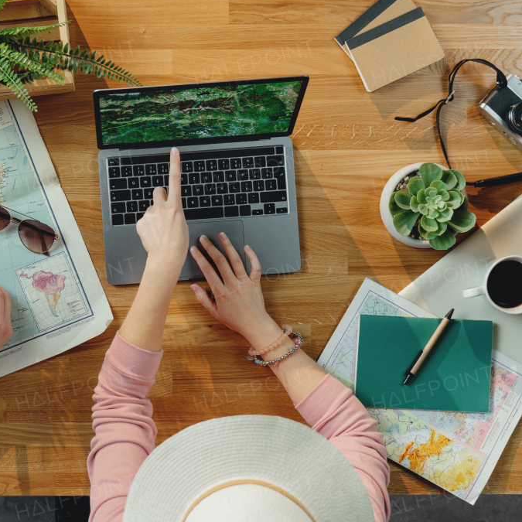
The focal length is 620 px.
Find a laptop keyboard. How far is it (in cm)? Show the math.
Pixel: (202, 184)
Opposite edges: (110, 186), (284, 180)
Span in the image = sqrt((284 - 110)^2 + (186 - 180)^2) = 174 px
True span: about 27.6 cm
Depth = focal length * true span / span in the image = 620 * 27.6 / 174 = 98.3 cm
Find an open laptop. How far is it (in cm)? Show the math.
Pixel: (209, 166)
Opposite edges: (100, 170), (293, 165)
Span in the image = sqrt((293 - 100)^2 + (170 - 165)^2) = 193 px
True span: about 30.3 cm
Depth = focal length * true span / span in the image = 620 * 30.3 / 193 = 97.3 cm
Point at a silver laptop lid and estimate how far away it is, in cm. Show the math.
Pixel: (198, 113)
Opposite edges: (97, 121), (301, 103)
Span in the image = sqrt((301 - 97)^2 + (121 - 103)^2) = 205 px
True span: about 30.0 cm
Depth = focal length * true span / span in the image = 620 * 30.0 / 205 = 90.7 cm
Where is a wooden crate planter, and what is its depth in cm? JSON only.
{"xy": [11, 15], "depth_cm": 95.5}
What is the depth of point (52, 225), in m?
1.006
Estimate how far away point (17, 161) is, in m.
1.005
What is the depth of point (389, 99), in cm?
102.2
